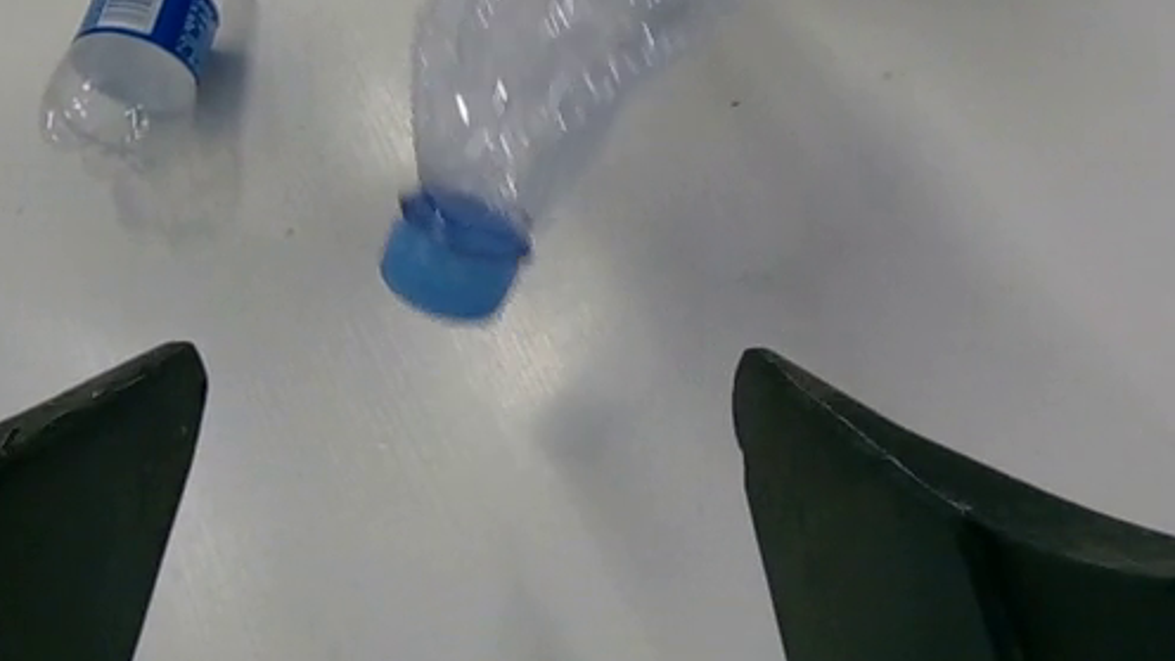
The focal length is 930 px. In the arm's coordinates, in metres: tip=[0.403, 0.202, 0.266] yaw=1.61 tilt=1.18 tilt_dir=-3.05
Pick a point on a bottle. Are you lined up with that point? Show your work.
Bottle: at (129, 76)
Spot straight below the gripper: (562, 473)
Gap right in the picture: about -0.185 m
Gap up in the picture: about 0.165 m
Picture right, in the arm's axes = (cos(yaw), sin(yaw)) = (cos(1.61), sin(1.61)) = (-0.039, 0.999)
Picture up, in the arm's axes = (-sin(yaw), cos(yaw)) = (-0.999, -0.039)
Move = gap right * picture right + gap up * picture up = -0.185 * (-0.039, 0.999) + 0.165 * (-0.999, -0.039) = (-0.158, -0.191) m
New position = tip + move = (0.403, 0.202) + (-0.158, -0.191) = (0.245, 0.011) m
Distance to move = sqrt((-0.158)^2 + (-0.191)^2) = 0.248 m
Lined up (within 0.02 m)? 0.248 >= 0.02, so no
